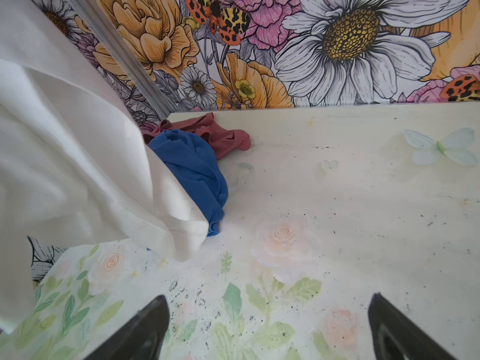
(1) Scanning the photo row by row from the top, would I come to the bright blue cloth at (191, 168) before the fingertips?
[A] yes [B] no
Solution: [A]
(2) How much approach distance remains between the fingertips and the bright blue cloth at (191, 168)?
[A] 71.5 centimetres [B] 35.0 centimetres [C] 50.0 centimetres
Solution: [B]
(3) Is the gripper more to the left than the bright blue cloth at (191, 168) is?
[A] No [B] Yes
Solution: [A]
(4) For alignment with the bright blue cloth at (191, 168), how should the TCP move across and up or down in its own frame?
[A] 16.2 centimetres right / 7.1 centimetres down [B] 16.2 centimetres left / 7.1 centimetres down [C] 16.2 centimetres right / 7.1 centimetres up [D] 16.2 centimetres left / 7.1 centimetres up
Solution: [B]
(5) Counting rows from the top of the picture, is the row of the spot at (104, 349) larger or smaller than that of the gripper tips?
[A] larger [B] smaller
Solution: [A]
